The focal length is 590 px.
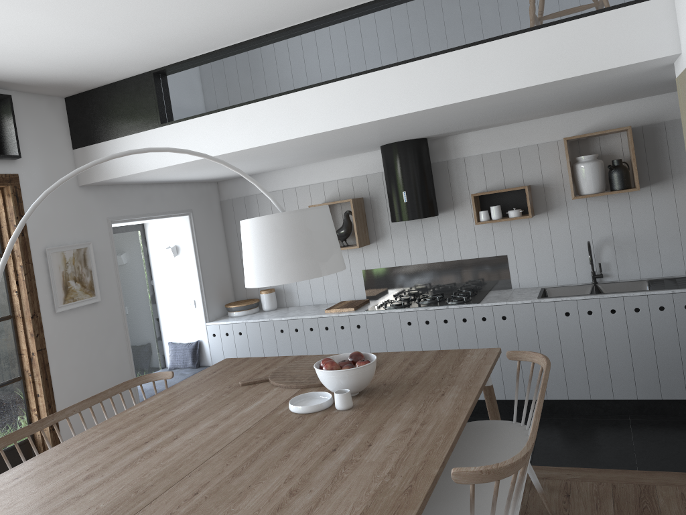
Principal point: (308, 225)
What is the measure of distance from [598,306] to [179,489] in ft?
11.1

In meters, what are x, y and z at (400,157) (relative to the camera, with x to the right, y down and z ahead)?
(0.77, -0.57, 5.02)

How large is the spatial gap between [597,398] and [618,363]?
31 cm

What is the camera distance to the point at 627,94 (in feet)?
13.7

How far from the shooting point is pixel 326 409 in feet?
9.03

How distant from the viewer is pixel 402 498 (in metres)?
1.82

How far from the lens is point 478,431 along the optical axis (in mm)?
2953

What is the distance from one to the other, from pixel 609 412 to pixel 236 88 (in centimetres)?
357

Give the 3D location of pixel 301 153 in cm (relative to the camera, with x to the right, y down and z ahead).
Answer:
(-6, -58, 475)

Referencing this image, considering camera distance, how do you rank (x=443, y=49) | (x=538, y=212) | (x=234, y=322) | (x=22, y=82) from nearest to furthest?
(x=443, y=49)
(x=22, y=82)
(x=538, y=212)
(x=234, y=322)

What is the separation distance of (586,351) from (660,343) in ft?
1.57

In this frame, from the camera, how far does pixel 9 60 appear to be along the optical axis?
3.54m

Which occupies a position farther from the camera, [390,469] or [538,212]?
[538,212]

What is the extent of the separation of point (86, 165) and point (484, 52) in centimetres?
218

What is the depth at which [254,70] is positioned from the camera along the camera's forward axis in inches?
156

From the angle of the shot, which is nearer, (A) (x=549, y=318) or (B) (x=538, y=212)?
(A) (x=549, y=318)

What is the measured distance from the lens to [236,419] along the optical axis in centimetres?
281

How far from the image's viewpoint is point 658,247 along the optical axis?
4.62 metres

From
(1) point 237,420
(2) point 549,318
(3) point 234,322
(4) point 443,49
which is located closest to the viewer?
(1) point 237,420

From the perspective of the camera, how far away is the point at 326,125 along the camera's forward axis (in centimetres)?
368

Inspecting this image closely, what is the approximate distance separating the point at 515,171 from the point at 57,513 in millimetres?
4215

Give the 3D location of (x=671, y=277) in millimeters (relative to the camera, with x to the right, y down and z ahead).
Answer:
(2798, 397, 4563)

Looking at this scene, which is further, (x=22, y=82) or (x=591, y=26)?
(x=22, y=82)
